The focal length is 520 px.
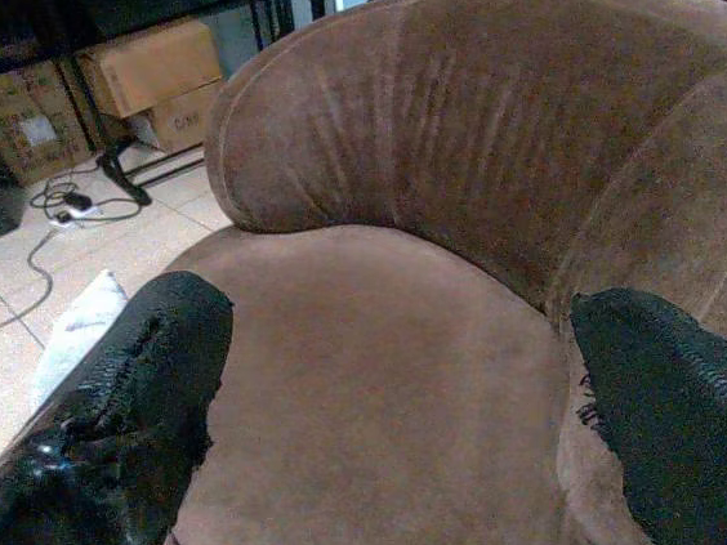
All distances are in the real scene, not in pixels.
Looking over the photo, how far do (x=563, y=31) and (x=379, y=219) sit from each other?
0.395m

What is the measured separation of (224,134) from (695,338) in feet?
2.687

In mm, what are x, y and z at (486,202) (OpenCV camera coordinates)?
(168, -95, 708)

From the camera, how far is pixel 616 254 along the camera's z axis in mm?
494

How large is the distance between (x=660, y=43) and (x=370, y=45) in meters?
0.404

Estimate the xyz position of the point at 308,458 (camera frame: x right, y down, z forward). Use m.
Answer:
(-0.054, 0.183, 0.520)

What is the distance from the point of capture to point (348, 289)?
0.717 m

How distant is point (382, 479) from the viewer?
0.499 meters

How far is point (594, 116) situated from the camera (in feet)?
1.868

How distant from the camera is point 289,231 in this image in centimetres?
88.9

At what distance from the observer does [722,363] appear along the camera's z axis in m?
0.072

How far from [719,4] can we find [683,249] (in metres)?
0.326

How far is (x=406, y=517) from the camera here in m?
0.474

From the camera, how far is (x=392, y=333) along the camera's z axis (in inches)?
25.39

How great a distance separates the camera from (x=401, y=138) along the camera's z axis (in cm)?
78.8

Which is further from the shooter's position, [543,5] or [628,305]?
[543,5]

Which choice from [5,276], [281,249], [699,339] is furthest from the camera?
[5,276]

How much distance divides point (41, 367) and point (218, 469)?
0.355m

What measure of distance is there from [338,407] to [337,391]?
0.070 feet

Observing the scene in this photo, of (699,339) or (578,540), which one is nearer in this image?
(699,339)

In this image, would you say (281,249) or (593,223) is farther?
(281,249)

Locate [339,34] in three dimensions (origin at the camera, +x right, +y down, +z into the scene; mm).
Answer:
(-37, -370, 795)

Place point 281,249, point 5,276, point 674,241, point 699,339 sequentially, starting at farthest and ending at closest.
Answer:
point 5,276, point 281,249, point 674,241, point 699,339
